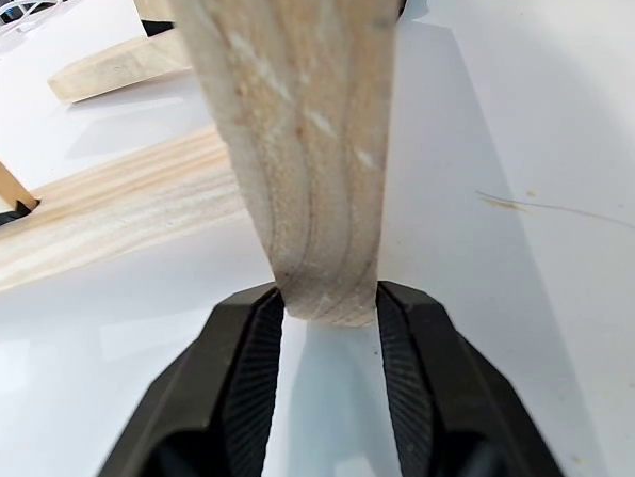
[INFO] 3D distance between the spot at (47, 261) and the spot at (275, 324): 0.13 m
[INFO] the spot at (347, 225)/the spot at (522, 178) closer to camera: The spot at (347, 225)
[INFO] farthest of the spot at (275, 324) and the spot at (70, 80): The spot at (70, 80)
